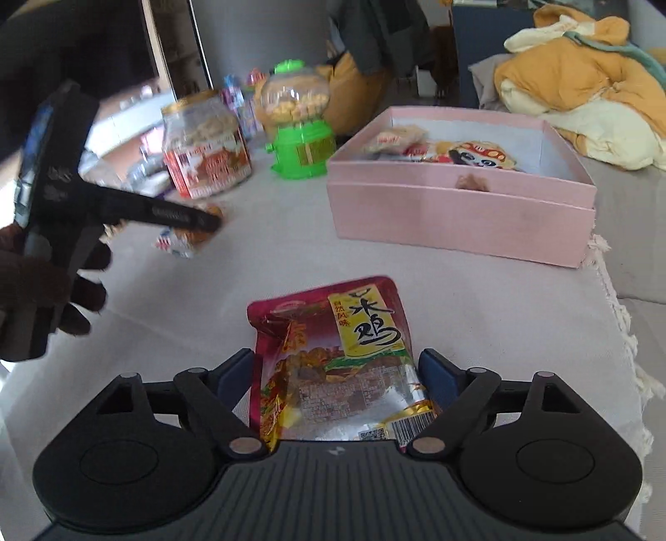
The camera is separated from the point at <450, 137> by 32.8cm.
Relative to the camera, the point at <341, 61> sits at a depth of 124.2cm.
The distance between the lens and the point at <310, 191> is 33.6cm.
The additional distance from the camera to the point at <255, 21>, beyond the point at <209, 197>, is 209.0cm.
